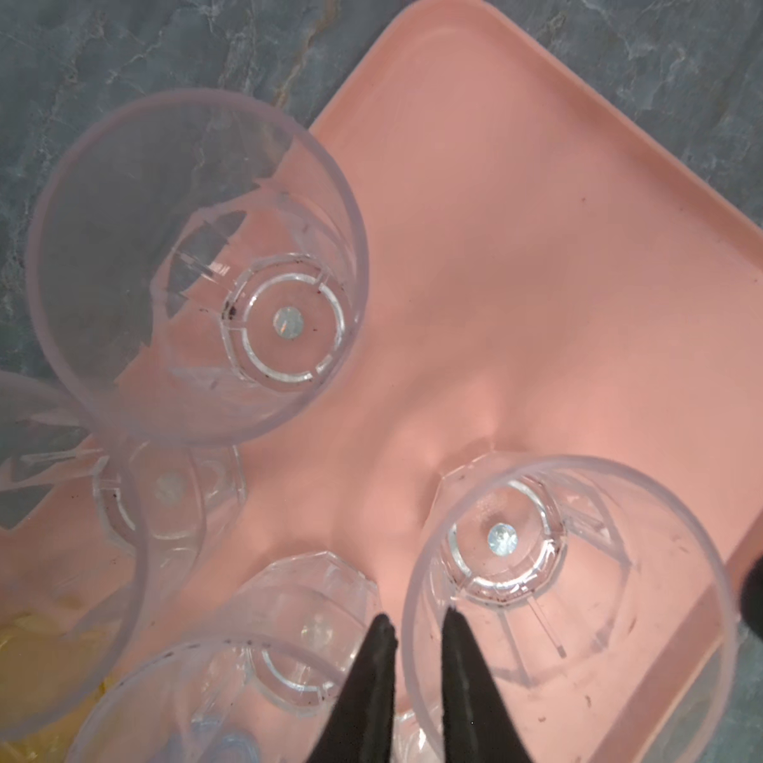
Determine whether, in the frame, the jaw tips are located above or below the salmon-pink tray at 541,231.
Below
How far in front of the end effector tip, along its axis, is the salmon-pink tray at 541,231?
Approx. 0.15m
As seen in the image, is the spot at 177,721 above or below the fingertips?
Below
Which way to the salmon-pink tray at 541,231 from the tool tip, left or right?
Right
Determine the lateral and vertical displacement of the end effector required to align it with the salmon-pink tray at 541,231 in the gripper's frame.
Right: 0.06m, up: 0.06m
